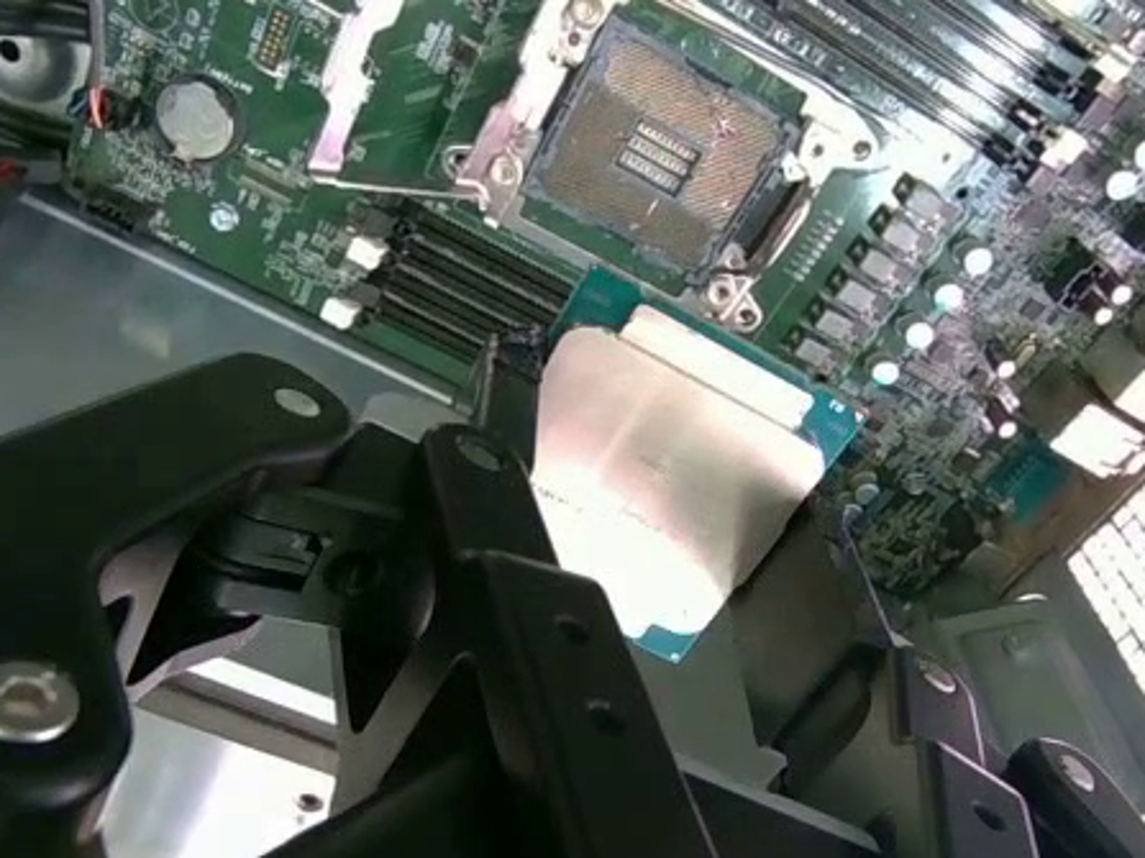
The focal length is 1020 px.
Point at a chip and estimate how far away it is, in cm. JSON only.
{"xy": [672, 485], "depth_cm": 15.0}
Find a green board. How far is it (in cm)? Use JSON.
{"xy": [259, 19], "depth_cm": 25.8}
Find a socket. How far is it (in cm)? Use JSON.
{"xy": [654, 149], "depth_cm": 27.2}
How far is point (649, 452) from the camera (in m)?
0.15
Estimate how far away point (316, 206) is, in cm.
28.6
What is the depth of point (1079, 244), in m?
0.28
